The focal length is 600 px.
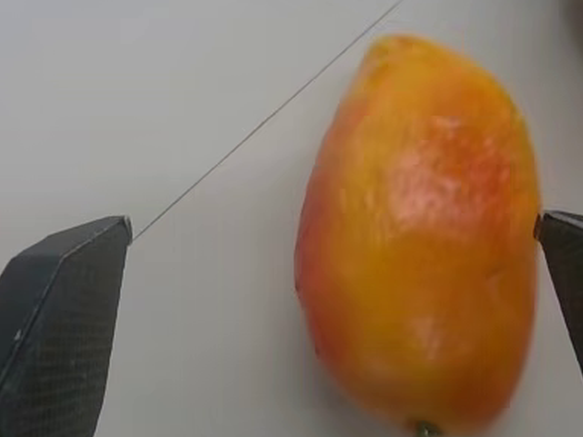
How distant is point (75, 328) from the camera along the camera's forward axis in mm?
75

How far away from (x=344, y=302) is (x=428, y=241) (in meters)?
0.022

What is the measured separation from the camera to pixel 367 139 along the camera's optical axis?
0.147 metres

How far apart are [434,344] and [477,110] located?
60 millimetres

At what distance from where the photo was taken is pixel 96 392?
8.2 cm

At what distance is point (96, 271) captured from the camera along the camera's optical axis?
0.084 metres

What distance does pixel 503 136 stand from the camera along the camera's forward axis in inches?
5.70

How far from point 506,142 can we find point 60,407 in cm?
11.5

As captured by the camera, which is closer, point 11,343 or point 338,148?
point 11,343

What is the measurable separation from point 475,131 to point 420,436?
7.0cm

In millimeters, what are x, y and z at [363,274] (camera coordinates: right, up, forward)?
(15, -12, 130)

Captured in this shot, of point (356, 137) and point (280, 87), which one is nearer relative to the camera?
point (356, 137)

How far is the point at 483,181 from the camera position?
0.448 feet

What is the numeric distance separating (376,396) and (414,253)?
0.031m

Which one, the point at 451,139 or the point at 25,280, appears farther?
the point at 451,139

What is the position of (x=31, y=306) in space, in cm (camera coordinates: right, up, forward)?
(-2.9, -1.0, 6.5)

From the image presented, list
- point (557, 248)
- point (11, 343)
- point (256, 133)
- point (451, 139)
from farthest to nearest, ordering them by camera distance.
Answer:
point (256, 133) → point (451, 139) → point (557, 248) → point (11, 343)

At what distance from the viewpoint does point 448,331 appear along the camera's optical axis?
0.406 ft

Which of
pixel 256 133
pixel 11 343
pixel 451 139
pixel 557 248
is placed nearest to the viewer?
pixel 11 343

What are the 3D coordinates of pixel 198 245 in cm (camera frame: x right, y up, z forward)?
(-2.8, -0.8, 18.2)

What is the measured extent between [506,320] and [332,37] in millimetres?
132

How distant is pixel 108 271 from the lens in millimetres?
90

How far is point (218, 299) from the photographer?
168 mm
